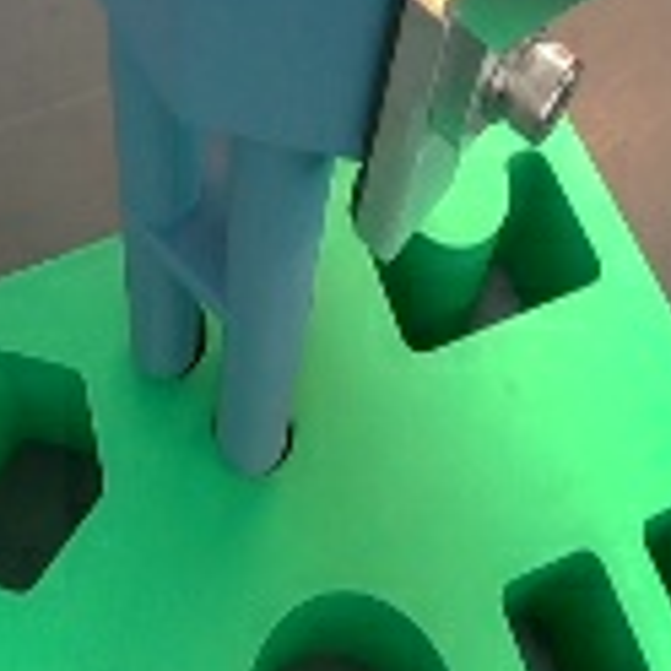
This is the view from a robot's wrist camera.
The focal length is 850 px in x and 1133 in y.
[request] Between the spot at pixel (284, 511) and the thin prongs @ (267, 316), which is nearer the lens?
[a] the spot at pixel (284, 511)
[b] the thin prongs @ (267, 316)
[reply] [b]
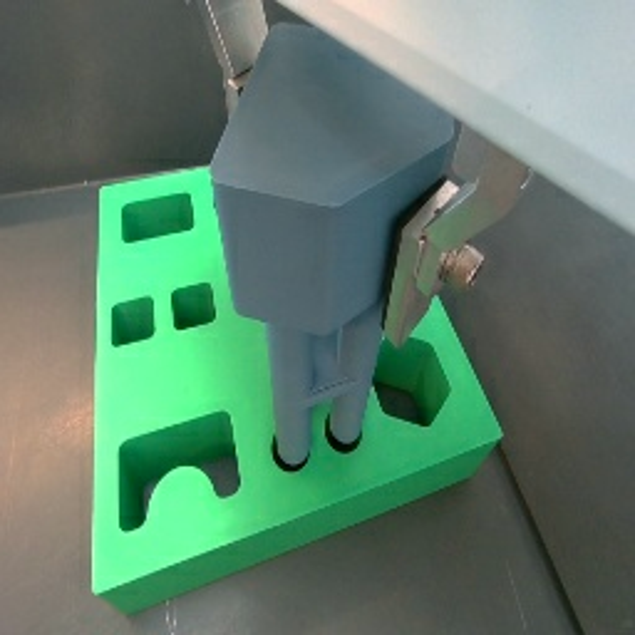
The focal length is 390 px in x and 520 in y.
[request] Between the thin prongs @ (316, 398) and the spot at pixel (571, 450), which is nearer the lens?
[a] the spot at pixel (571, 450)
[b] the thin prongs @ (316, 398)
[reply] [b]
